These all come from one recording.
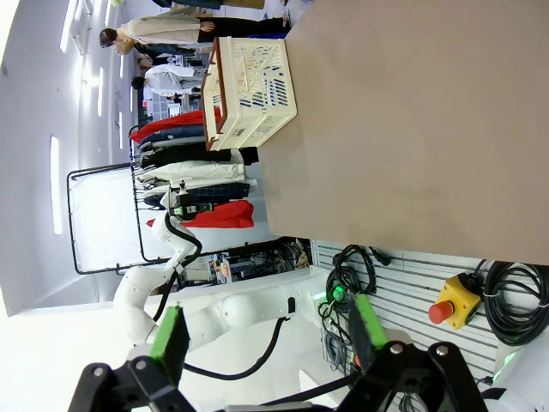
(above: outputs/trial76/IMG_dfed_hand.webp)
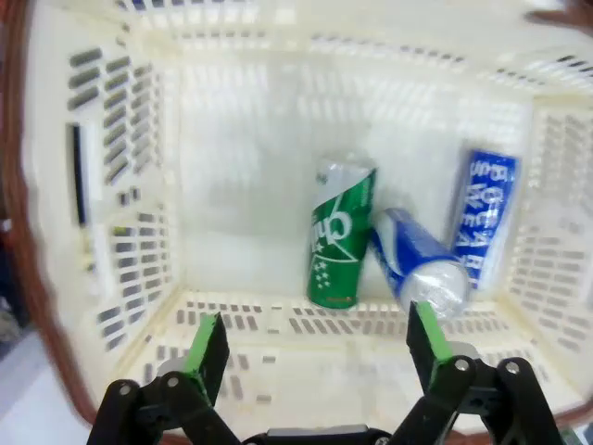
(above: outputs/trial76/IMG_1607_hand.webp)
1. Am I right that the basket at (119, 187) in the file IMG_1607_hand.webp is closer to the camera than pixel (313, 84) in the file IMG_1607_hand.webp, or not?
yep
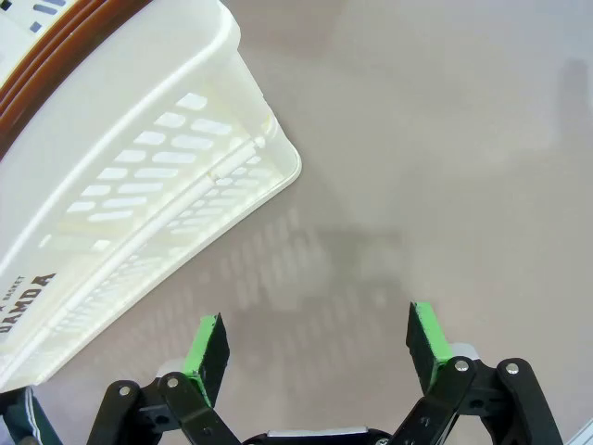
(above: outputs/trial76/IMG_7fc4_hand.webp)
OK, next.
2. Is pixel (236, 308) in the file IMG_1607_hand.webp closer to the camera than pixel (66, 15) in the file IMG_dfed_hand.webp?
yep
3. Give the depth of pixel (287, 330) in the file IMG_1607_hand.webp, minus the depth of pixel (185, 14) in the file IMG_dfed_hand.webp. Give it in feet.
-6.8 feet
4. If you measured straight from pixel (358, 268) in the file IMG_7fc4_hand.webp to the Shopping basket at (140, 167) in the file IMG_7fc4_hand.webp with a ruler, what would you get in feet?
0.6 feet
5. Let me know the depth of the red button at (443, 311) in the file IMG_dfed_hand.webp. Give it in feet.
1.6 feet
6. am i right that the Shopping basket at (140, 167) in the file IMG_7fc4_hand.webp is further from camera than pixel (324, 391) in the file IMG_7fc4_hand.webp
nope
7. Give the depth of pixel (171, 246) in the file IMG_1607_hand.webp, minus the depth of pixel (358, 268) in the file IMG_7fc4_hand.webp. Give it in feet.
0.2 feet
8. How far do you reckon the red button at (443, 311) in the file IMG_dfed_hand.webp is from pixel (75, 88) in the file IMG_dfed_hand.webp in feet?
15.5 feet
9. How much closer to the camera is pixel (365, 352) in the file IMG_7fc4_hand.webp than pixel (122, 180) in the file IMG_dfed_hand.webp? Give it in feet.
7.7 feet
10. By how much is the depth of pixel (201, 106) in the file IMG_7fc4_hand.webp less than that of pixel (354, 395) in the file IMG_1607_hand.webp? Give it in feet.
0.3 feet
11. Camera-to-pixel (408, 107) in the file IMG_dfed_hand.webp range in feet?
1.4 feet
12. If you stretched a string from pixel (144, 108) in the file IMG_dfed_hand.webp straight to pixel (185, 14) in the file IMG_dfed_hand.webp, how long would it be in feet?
20.5 feet
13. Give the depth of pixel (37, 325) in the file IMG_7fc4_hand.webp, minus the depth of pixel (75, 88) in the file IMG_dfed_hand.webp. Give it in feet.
-10.7 feet
